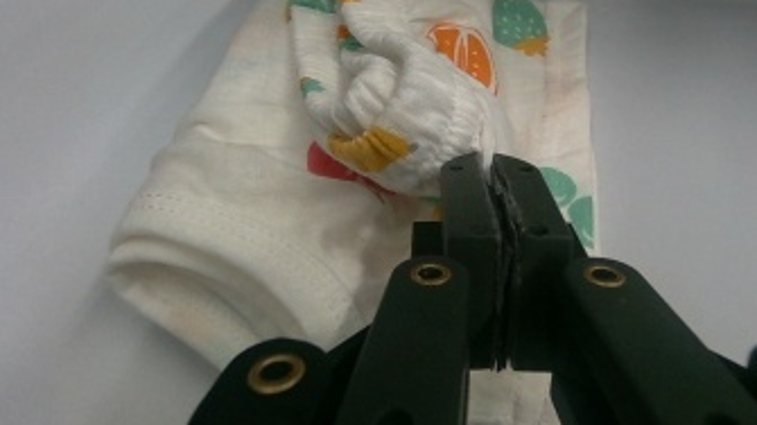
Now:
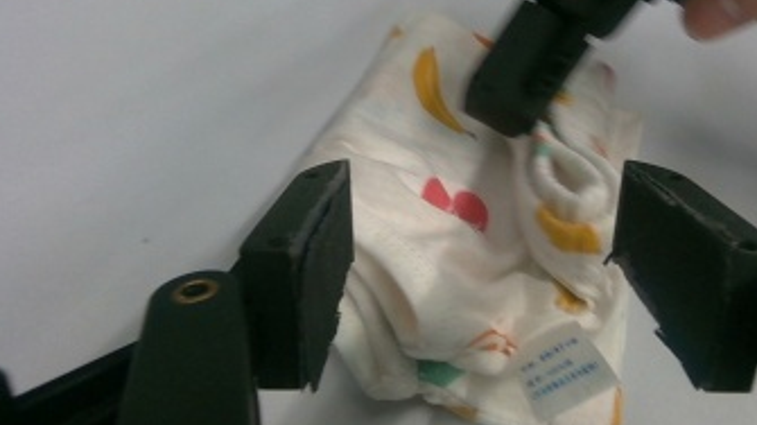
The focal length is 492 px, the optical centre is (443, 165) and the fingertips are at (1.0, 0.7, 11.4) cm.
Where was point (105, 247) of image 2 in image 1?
out of view
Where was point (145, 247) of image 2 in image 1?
out of view
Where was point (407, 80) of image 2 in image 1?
[279, 24]
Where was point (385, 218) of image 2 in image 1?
[250, 212]
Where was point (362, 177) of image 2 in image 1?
[218, 168]
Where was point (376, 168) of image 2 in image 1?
[236, 151]
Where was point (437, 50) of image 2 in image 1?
out of view
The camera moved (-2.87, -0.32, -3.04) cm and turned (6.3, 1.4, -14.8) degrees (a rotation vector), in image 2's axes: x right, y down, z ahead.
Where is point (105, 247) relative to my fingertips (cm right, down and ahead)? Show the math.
In image 1: out of view, so can't triangulate
Depth by eye ≈ 13.4 cm
Right of the camera = (x − centre x) × depth ÷ focal length = (105 − 443) × 13.4 ÷ 492 = -9.2 cm
Down from the camera = (y − centre y) × depth ÷ focal length = (247 − 165) × 13.4 ÷ 492 = 2.2 cm
Offset = (right, down, depth) − fingertips = (-9.2, 2.2, 13.4) − (1.0, 0.7, 11.4) = (-10.2, 1.5, 2.0) cm
Would closing now pinch that exact spot? no
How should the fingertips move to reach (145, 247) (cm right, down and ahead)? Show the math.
In image 1: out of view, so can't triangulate
Depth by eye ≈ 13.8 cm
Right of the camera = (x − centre x) × depth ÷ focal length = (145 − 443) × 13.8 ÷ 492 = -8.4 cm
Down from the camera = (y − centre y) × depth ÷ focal length = (247 − 165) × 13.8 ÷ 492 = 2.3 cm
Offset = (right, down, depth) − fingertips = (-8.4, 2.3, 13.8) − (1.0, 0.7, 11.4) = (-9.4, 1.6, 2.4) cm
Would closing now pinch that exact spot? no
